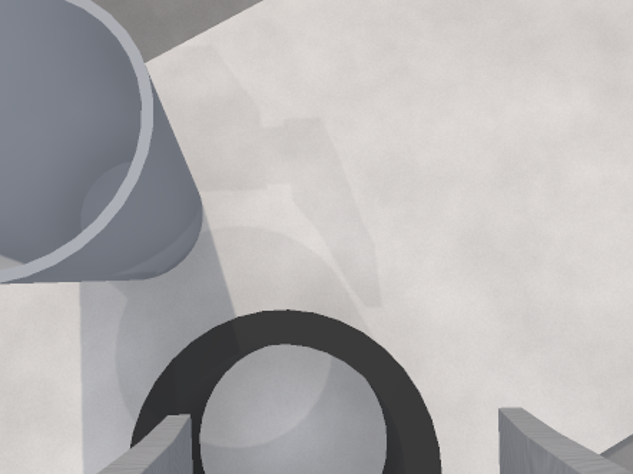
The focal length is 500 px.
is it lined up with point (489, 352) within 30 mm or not no
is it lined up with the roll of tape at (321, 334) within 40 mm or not yes
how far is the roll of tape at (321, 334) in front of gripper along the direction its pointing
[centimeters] 2.9 cm
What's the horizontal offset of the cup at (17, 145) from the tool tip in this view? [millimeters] left by 114 mm
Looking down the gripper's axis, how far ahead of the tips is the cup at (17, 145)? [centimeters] 4.5 cm
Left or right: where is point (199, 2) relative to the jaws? left
